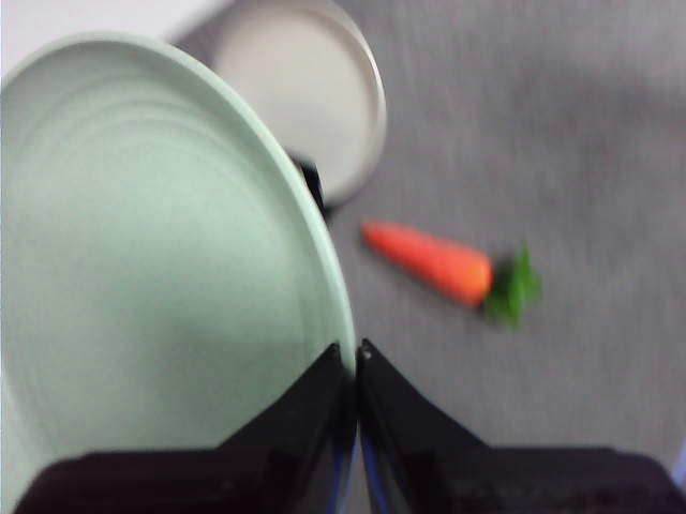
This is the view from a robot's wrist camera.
### Between the point at <57, 321> and the point at <518, 297>, what's closest to the camera?
The point at <57, 321>

### Between the carrot at pixel <434, 262> and the green plate at pixel <161, 246>, what's closest to the camera?
The green plate

### Between the point at <196, 383> and the point at <453, 36>, what's closest to the camera?
The point at <196, 383>

### Between the point at <289, 459> and the point at <302, 413>, what's closest to the camera?
The point at <289, 459>

### How far from the camera would you say the point at <292, 26> is in cm?
About 47.1 cm

### Measure the green plate at pixel <161, 246> to the carrot at pixel <434, 262>, straight line. In cm, please.
About 30.9 cm

